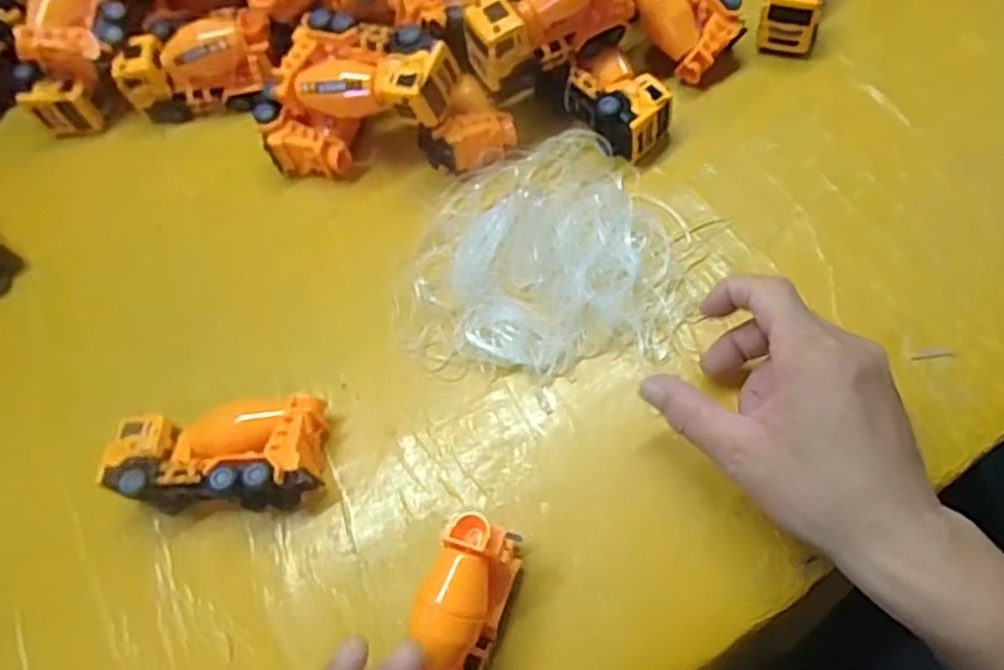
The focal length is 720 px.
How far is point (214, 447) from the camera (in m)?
0.357
